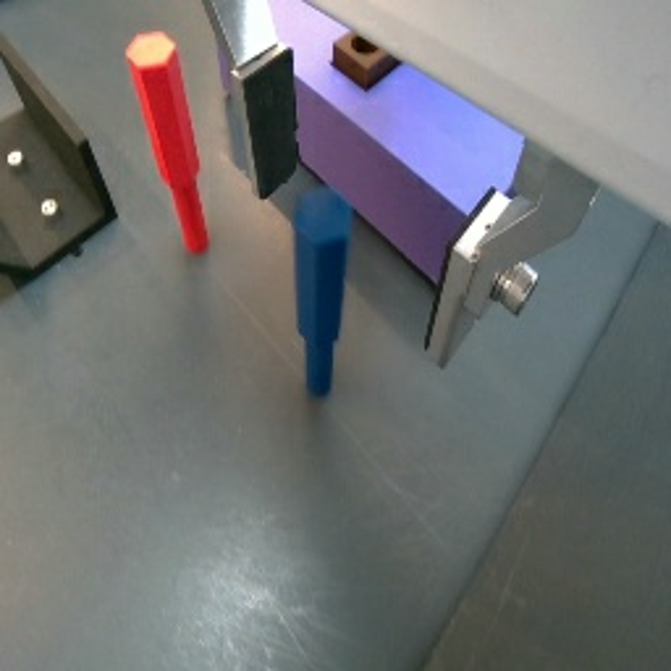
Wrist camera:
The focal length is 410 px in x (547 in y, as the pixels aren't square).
Question: Is the spot at pixel (467, 554) less than 35 centimetres out from the lens?
(A) No
(B) Yes
Answer: B

Question: What's the distance between the spot at pixel (467, 554) and the spot at pixel (323, 315)?
(A) 103.3 centimetres
(B) 49.5 centimetres
(C) 11.4 centimetres
(D) 23.7 centimetres
Answer: C

Question: distance camera the spot at pixel (323, 315)
(A) 29.1 centimetres
(B) 48.5 centimetres
(C) 17.5 centimetres
(D) 80.8 centimetres
Answer: C

Question: How much distance lies between the spot at pixel (19, 373) and the spot at pixel (66, 436), point to point?
(A) 11.0 centimetres
(B) 7.1 centimetres
(C) 4.5 centimetres
(D) 2.9 centimetres
Answer: C

Question: I want to know how far the spot at pixel (66, 436) is from the camera.
(A) 11.5 centimetres
(B) 6.2 centimetres
(C) 3.3 centimetres
(D) 21.4 centimetres
Answer: D

